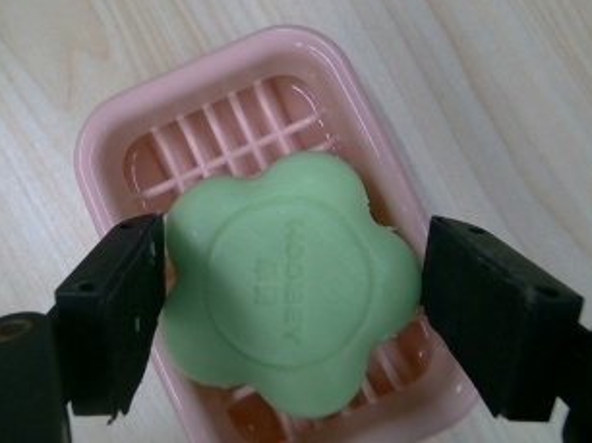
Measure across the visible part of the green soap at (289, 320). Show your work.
True size ≈ 6.1 cm
Edges: (284, 411), (299, 153)
Size in pixels = √((299 − 284)² + (411 − 153)²) = 258 px
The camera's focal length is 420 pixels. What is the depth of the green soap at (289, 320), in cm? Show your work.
Depth = focal length × true size / size in pixels = 420 × 6.1 / 258 = 9.9 cm
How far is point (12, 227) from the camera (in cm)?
15.2
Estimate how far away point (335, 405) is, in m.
0.098
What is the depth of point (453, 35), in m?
0.153
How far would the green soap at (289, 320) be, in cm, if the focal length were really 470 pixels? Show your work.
Depth = focal length × true size / size in pixels = 470 × 6.1 / 258 = 11.1 cm
